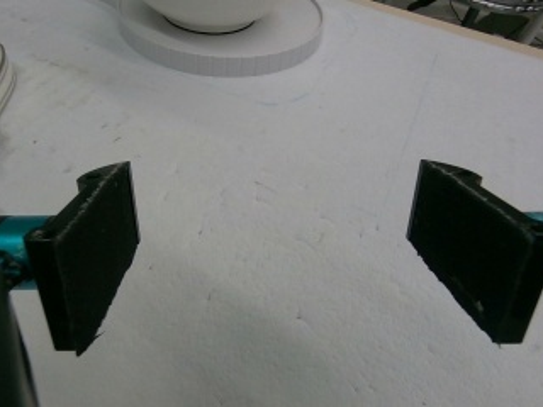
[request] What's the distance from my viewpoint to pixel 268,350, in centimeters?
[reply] 14.0 cm
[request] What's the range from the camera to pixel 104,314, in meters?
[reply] 0.083 m
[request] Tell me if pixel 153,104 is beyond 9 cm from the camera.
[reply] Yep
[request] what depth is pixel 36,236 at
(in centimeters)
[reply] 6.7 cm
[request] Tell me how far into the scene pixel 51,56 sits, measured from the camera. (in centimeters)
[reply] 24.7 cm
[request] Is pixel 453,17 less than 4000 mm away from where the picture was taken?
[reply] Yep
